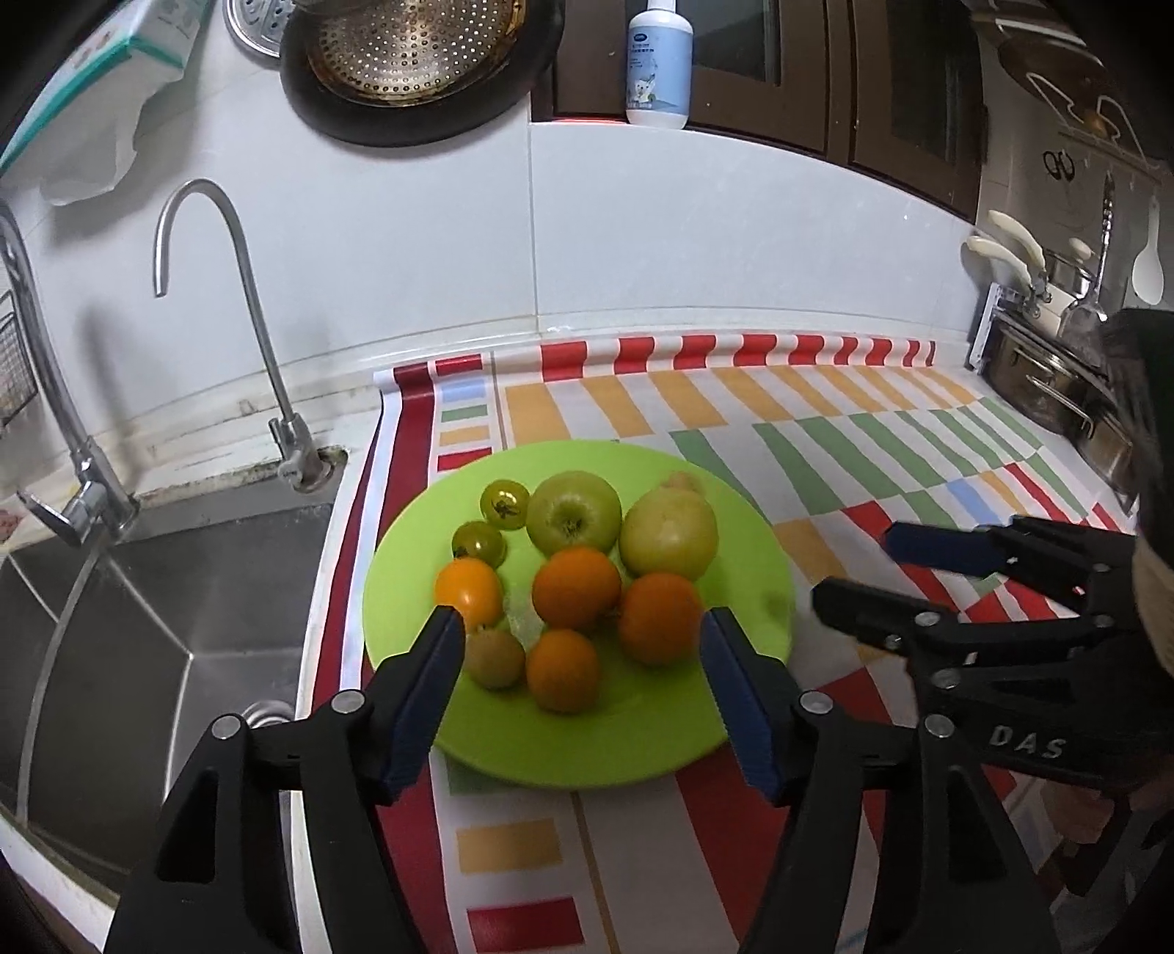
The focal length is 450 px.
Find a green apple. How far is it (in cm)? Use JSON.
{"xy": [572, 508], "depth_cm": 21.9}
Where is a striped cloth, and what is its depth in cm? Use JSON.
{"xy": [841, 439], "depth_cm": 35.0}
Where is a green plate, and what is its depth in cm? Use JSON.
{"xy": [654, 720], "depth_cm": 16.8}
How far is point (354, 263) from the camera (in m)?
0.319
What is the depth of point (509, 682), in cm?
17.8
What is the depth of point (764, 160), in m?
0.325
